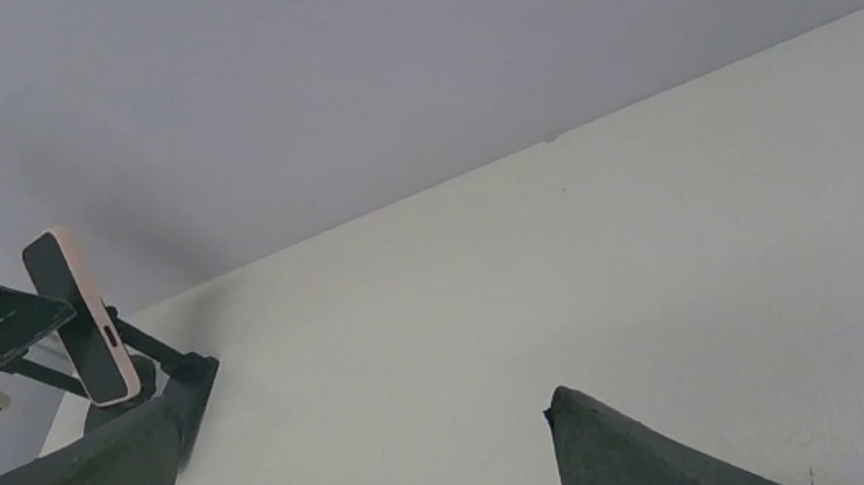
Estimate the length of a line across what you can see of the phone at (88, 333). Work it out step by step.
Real size ≈ 15.3 cm
Edge pixels: (41, 235), (121, 400)
Apparent size = √((121 − 41)² + (400 − 235)²) = 183 px
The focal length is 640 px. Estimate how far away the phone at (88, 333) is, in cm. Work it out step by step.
Distance = focal length × real size / apparent size = 640 × 15.3 / 183 = 53.5 cm
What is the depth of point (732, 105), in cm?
35.3
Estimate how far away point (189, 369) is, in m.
0.595
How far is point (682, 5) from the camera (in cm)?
34.5
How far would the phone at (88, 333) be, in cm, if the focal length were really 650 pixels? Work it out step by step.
Distance = focal length × real size / apparent size = 650 × 15.3 / 183 = 54.3 cm
